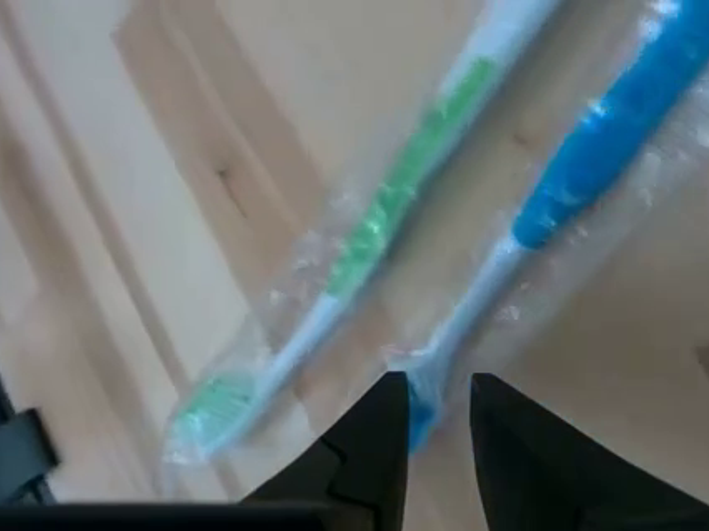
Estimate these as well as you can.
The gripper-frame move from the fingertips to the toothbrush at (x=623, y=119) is 1.1 inches to the right, 2.1 inches up and 0.0 inches back.
